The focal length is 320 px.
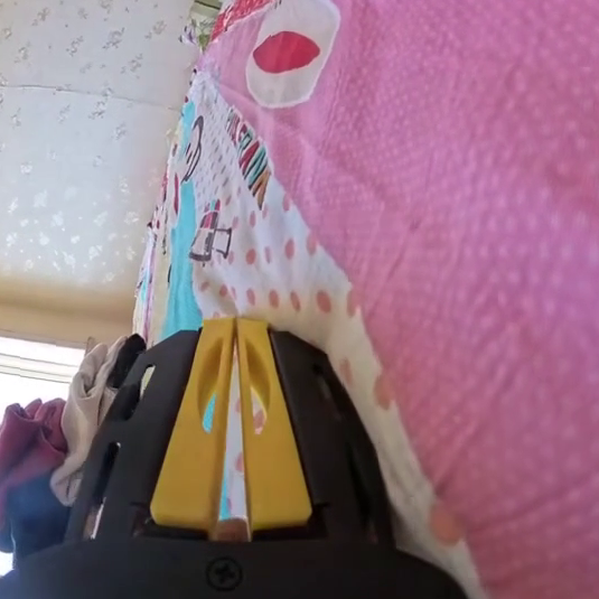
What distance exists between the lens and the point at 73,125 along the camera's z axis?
1.167 metres

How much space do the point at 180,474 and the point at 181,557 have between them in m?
0.023

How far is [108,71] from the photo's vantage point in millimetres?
1067

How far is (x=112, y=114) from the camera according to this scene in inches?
47.62

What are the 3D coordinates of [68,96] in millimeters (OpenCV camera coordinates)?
(-1032, -1013, 1069)

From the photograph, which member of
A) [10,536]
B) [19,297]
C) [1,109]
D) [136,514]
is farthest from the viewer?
[19,297]

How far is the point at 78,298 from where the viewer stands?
1.793 meters

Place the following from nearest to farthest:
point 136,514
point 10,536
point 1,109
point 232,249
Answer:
point 136,514
point 232,249
point 10,536
point 1,109

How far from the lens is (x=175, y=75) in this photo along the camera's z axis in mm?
1184

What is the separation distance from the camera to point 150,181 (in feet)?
4.919

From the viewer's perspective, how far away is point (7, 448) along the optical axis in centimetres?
36.6

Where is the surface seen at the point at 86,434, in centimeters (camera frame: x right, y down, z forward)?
(-36.8, 23.6, 43.7)

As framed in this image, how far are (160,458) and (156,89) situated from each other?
164.7 cm

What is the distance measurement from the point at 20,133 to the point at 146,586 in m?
1.921

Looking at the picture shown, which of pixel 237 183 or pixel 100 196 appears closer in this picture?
pixel 237 183

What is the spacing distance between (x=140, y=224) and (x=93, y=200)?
12.03 inches

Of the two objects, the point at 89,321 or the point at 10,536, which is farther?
the point at 89,321

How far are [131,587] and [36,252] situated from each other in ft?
7.084

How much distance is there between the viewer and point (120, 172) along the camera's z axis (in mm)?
1413

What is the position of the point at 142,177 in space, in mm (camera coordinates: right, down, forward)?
(-798, -665, 1469)

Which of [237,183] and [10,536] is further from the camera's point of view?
[10,536]

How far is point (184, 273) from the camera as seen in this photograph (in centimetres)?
33.2

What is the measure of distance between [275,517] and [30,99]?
1.873 m
